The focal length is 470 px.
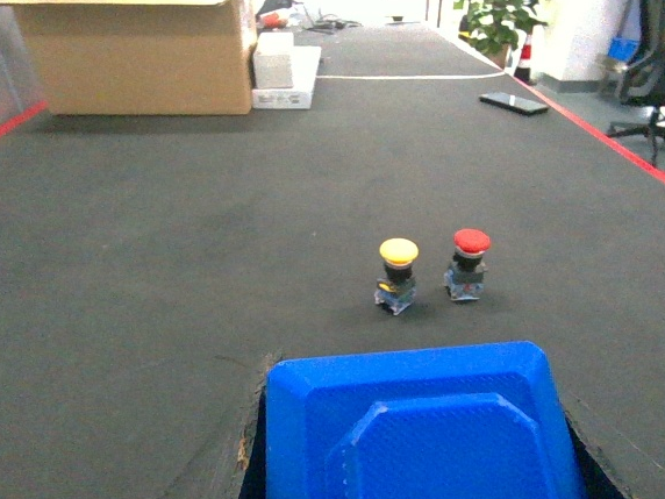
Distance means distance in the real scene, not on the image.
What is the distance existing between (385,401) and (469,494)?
0.02 m

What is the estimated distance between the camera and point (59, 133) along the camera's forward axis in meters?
1.03

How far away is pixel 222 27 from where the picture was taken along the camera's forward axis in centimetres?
100.9

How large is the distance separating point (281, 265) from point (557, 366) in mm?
337

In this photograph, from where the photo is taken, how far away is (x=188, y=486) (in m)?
0.06

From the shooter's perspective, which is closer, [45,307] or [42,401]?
[42,401]

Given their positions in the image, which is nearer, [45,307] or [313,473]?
[313,473]

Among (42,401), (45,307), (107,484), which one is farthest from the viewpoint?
(45,307)

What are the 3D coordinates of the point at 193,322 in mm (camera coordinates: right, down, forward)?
(-150, 80, 513)

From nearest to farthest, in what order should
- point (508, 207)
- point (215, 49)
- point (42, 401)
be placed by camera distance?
1. point (42, 401)
2. point (508, 207)
3. point (215, 49)

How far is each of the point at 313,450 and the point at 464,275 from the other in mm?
469

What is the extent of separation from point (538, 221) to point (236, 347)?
48.1 cm

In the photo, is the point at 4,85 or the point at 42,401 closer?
the point at 42,401

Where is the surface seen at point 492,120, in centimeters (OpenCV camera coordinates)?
(37.4, -30.3, 109.4)

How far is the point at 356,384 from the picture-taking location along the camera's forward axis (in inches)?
2.70

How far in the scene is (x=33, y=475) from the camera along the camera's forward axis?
368 mm

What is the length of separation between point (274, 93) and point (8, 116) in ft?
2.00

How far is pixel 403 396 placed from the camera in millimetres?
68

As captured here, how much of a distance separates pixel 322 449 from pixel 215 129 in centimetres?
104.7

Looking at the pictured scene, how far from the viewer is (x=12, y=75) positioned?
113.4cm

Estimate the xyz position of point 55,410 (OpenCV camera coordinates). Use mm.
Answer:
(-245, 143, 420)

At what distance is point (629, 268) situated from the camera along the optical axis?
587 mm

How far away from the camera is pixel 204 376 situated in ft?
1.47
